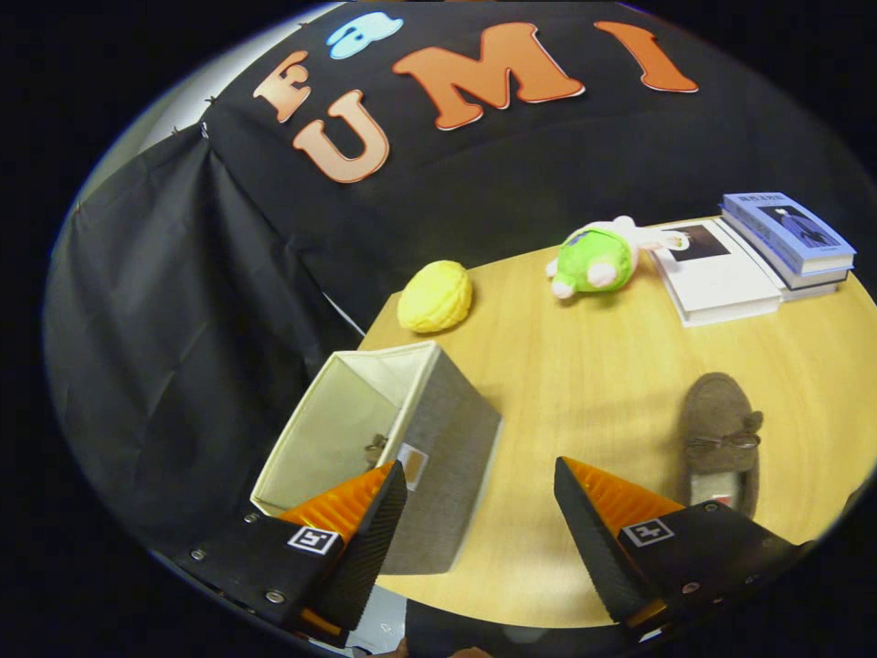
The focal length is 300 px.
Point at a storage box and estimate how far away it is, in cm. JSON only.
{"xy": [397, 394], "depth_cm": 39.2}
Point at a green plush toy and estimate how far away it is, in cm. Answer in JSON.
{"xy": [592, 268], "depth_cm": 37.8}
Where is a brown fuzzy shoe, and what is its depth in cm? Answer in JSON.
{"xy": [722, 421], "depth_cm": 18.7}
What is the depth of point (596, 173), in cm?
52.7
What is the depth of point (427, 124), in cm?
51.7
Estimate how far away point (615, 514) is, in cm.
8.2
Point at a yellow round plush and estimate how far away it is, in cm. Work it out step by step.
Location: (438, 291)
Edge pixels: (400, 296), (471, 296)
Size in the image = 471 - 400 = 71 px
Physical size ≈ 14.0 cm
Distance = focal length * physical size / size in the image = 300 * 14.0 / 71 = 59.2 cm
